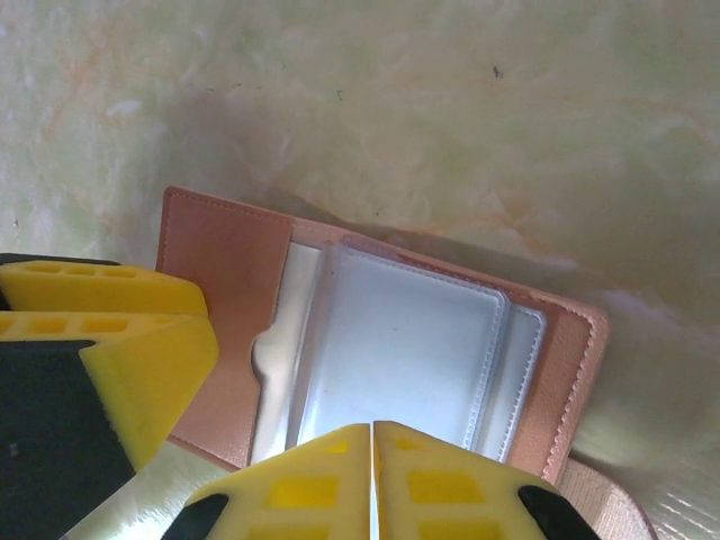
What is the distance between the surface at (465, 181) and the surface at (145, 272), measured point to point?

11.9 centimetres

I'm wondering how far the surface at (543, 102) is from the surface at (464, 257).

4.6 centimetres

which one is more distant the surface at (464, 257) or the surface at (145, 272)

the surface at (145, 272)

